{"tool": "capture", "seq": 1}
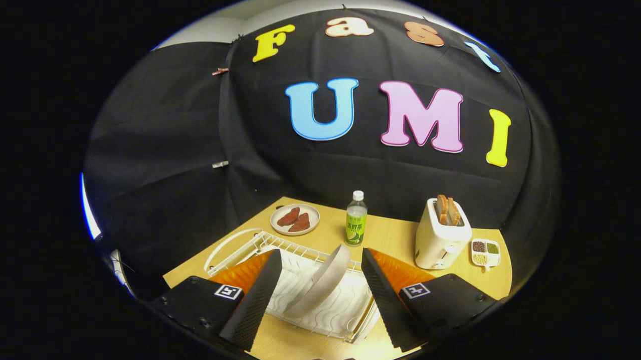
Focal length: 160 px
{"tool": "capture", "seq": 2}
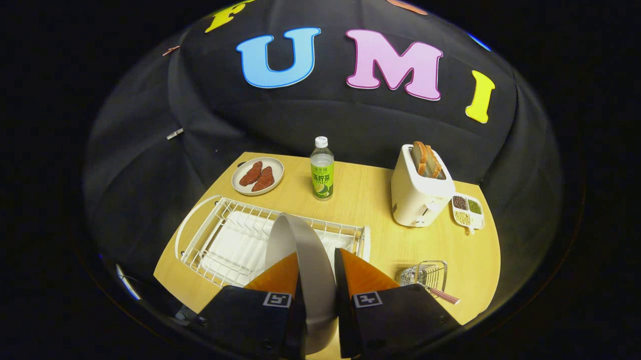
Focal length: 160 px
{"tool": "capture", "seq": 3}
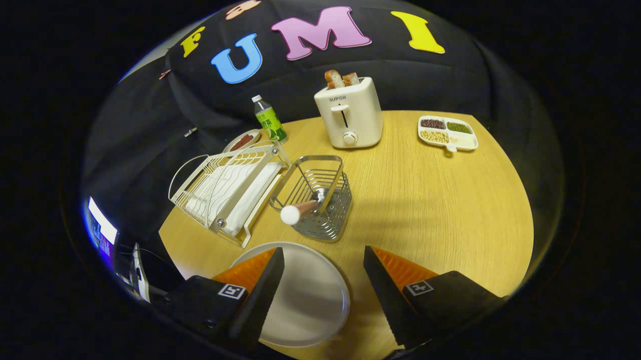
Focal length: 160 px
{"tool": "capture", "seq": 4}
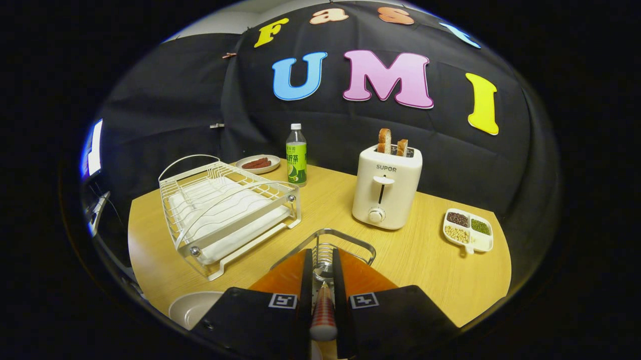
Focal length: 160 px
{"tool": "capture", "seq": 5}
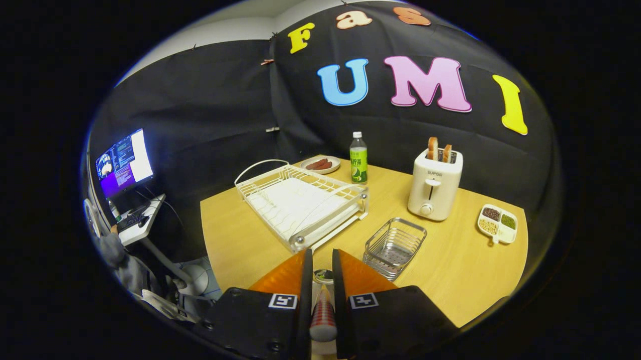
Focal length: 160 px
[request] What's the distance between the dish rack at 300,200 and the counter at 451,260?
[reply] Roughly 47.2 cm in a straight line.
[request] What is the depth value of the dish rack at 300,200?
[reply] The depth is 53.0 cm.
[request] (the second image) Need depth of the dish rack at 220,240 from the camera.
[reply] Estimated at 36.3 cm.
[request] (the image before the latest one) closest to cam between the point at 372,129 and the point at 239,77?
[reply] The point at 372,129 is closer.
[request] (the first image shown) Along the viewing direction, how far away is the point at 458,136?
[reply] Somewhere near 45.1 cm.
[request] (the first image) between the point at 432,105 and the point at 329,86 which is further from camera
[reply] The point at 329,86, I'd say.
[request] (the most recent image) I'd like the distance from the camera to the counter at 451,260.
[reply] Somewhere near 21.7 cm.
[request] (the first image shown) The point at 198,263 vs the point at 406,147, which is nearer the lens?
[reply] The point at 198,263 is nearer.
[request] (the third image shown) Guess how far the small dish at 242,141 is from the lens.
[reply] Its depth is about 68.9 cm.
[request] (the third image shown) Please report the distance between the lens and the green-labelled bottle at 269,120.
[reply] Somewhere near 47.9 cm.
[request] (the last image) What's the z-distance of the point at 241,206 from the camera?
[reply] The camera is 56.1 cm from the point at 241,206.
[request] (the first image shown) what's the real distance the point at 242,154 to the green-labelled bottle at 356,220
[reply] I'd say 74.8 cm.
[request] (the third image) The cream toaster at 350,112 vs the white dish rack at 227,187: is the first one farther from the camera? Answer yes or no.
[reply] No
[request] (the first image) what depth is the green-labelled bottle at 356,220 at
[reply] Its depth is about 43.7 cm.
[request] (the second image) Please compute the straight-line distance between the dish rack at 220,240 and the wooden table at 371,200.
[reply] Looks like 46.3 cm.
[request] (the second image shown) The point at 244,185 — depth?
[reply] Looks like 53.0 cm.
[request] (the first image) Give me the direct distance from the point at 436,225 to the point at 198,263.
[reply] Close to 74.9 cm.
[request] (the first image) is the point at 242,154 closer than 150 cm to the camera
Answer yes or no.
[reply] Yes
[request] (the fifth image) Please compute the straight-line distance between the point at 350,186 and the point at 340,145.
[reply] Around 55.5 cm.
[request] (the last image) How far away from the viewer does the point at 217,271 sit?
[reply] I'd estimate 27.5 cm.
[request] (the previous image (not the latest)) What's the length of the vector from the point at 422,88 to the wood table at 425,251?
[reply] ~59.5 cm
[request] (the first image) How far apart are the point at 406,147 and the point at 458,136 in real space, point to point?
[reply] About 23.9 cm.
